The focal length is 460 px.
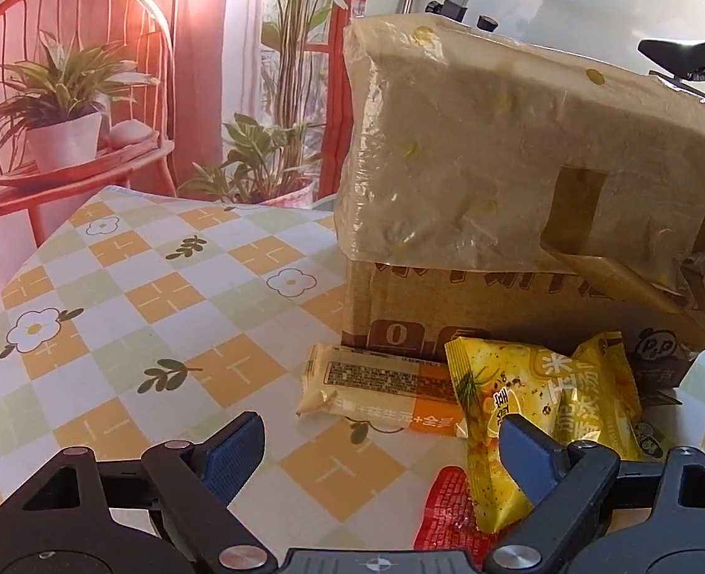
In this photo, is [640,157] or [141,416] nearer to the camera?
[640,157]

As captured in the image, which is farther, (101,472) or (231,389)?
(231,389)

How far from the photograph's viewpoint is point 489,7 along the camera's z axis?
4.128 feet

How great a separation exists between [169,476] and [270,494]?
0.18 meters

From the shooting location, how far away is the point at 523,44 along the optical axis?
0.628ft

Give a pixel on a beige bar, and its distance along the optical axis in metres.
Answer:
[376,387], 0.279 metres

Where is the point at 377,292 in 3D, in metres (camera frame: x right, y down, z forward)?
(0.015, 0.003, 0.282)

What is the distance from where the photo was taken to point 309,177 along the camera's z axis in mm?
1130

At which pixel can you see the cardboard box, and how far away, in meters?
(513, 188), 0.233 meters

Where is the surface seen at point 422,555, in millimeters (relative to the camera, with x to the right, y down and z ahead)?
(10, 38, 58)

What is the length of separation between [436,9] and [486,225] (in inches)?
44.94

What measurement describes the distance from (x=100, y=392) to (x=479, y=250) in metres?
0.27

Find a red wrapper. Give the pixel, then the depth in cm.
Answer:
(451,512), 22.8 cm

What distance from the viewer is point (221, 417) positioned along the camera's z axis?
28.5cm

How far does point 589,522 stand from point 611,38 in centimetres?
138.0

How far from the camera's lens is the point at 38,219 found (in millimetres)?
682

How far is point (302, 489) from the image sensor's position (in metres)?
0.25

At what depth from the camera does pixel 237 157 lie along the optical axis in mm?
955

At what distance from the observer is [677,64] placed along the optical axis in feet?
2.28

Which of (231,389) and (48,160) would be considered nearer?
(231,389)

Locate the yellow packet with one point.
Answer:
[491, 437]
